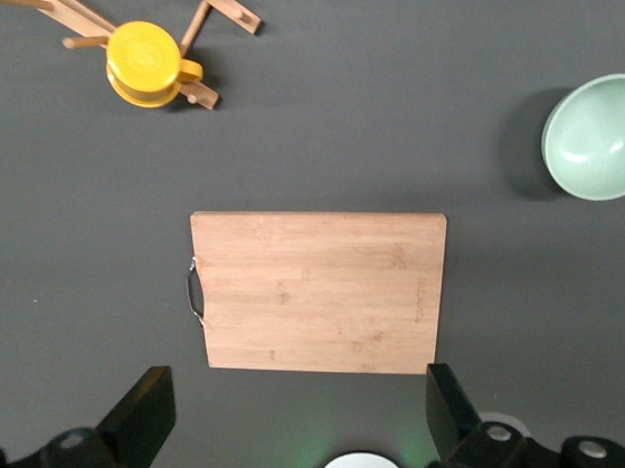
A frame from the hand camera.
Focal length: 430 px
- As seen in the photo, which lies farther from the camera: the point at (539, 112) or the point at (132, 412)?
- The point at (539, 112).
- Is the point at (545, 264) in excess of 30 inches from the lens?
- No.
- Find the distance between the point at (568, 24) and the camera.
- 18.3 inches.
